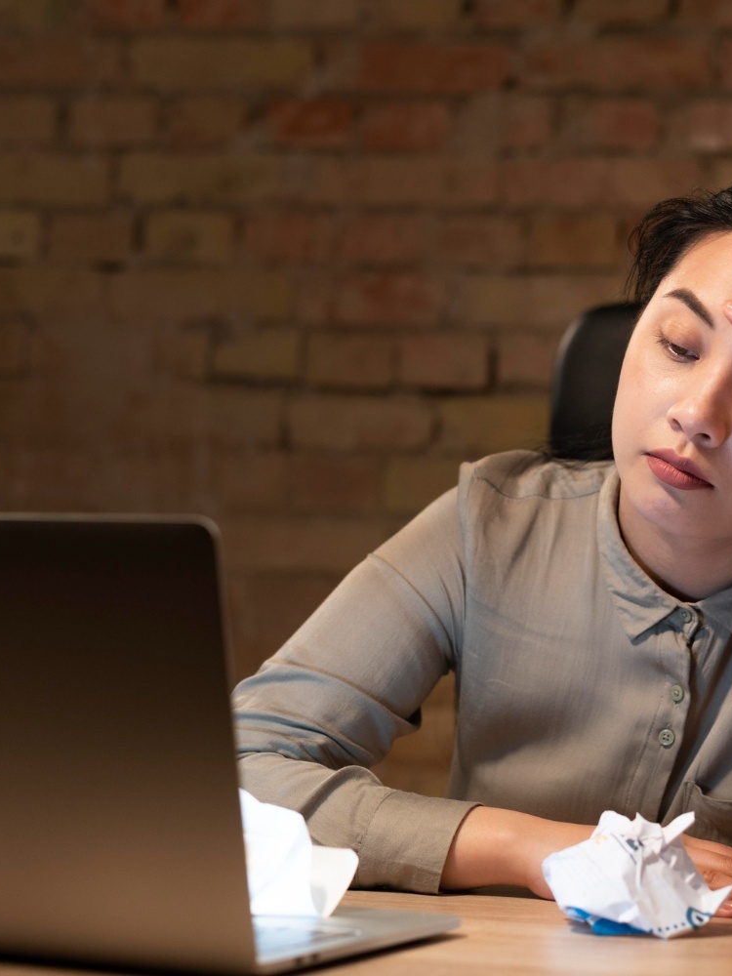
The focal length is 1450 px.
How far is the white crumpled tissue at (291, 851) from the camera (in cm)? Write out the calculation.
Opposite edges: (252, 795), (253, 914)
True span ≈ 6.6 cm
Span in pixels = sqrt((253 - 252)^2 + (914 - 795)^2) = 119 px
Distance = focal length * true span / span in pixels = 1450 * 6.6 / 119 = 80.4 cm
